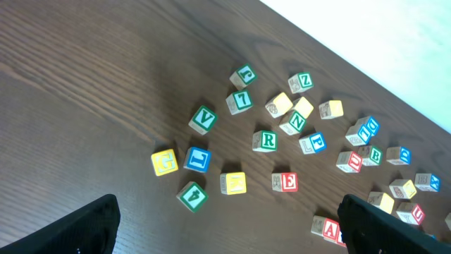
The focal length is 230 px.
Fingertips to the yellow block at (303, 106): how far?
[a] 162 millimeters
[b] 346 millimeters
b

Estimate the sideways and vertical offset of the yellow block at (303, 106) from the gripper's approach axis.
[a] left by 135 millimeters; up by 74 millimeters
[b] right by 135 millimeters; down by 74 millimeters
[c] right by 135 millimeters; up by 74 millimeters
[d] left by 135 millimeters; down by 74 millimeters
b

